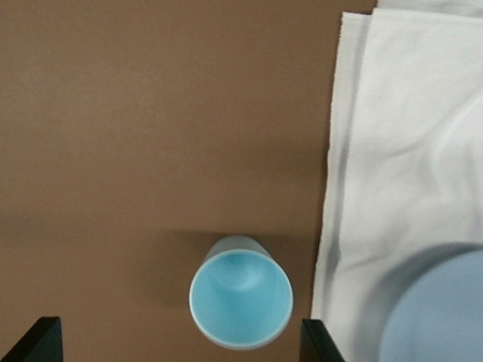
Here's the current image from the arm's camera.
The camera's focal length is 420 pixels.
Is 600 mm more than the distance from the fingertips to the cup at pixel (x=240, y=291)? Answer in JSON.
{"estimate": true}
